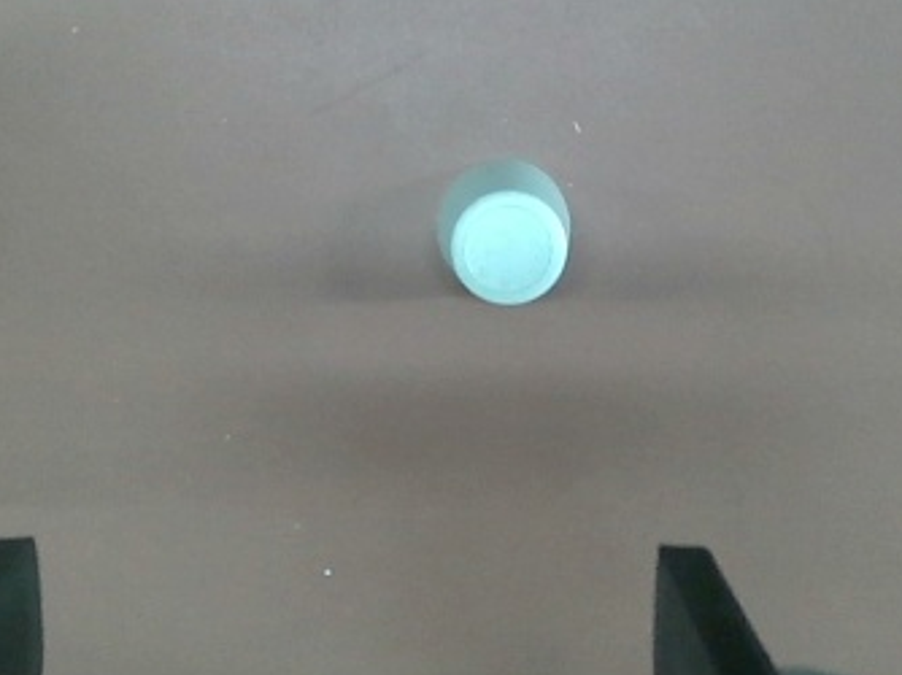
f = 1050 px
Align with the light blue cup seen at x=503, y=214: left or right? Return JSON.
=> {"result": "right"}
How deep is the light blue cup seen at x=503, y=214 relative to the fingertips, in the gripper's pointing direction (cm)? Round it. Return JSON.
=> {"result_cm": 34}
